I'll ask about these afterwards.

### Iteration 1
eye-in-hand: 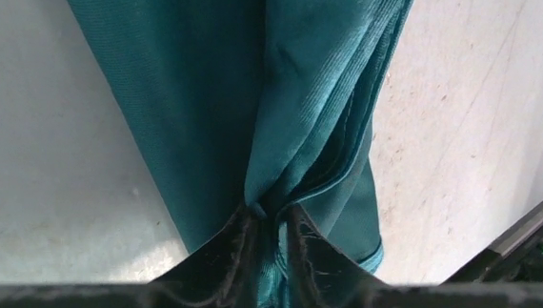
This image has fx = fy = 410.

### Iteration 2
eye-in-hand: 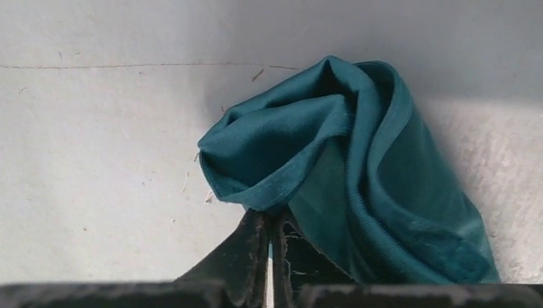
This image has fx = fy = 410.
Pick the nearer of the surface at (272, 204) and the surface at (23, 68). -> That's the surface at (272, 204).
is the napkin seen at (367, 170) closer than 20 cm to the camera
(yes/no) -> Yes
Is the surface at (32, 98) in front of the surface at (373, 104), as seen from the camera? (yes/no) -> No
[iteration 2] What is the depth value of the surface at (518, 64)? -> 13.1 cm from the camera.
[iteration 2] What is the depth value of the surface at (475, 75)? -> Depth: 13.5 cm.
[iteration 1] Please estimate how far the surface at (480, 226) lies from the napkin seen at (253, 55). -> The distance is about 29.0 cm.
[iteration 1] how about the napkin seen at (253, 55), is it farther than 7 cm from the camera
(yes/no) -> Yes
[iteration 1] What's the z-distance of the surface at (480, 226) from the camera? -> 34.3 cm from the camera.
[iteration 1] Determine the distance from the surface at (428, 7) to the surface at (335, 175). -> Approximately 9.9 cm.
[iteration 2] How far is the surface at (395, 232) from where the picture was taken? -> The surface at (395, 232) sits about 12.5 cm away.
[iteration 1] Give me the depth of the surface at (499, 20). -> About 24.0 cm from the camera.
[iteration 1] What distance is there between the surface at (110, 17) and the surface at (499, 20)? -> Estimated: 22.6 cm.
